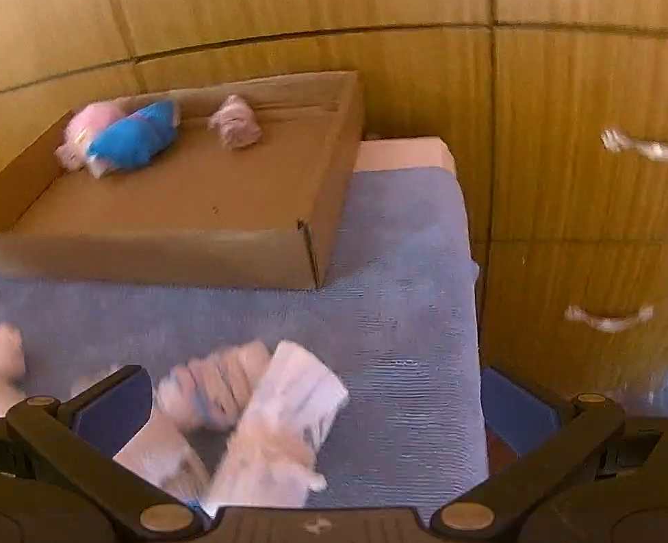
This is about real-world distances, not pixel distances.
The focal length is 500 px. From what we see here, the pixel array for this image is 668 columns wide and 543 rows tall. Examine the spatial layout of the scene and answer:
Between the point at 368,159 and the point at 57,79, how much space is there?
1.240 feet

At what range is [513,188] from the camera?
19.88 inches

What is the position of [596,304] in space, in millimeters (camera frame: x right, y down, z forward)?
(338, 45, 600)

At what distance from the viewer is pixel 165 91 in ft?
1.600

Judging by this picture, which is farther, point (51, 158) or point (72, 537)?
point (51, 158)

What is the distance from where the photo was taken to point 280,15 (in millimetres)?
415

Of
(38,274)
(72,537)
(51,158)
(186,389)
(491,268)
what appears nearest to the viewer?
(72,537)

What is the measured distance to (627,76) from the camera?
0.390 m

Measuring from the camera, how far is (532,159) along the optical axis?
0.476 m

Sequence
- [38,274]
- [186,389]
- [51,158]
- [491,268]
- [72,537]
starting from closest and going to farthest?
[72,537]
[186,389]
[38,274]
[51,158]
[491,268]

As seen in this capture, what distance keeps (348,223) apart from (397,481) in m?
0.187

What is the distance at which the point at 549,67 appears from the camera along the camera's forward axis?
405mm

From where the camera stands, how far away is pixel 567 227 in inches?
20.75

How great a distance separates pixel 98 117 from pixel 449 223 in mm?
340

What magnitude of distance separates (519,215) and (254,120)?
0.964 ft

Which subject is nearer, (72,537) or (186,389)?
(72,537)

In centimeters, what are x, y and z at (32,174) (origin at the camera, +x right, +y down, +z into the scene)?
(-28.9, -9.2, 42.6)

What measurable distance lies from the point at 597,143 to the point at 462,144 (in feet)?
0.457

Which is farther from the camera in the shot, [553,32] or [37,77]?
[37,77]

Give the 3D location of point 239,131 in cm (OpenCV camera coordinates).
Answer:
(-8.3, -12.3, 43.6)

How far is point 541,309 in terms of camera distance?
0.623 metres

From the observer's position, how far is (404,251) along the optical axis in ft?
1.080

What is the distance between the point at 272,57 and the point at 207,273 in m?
0.237
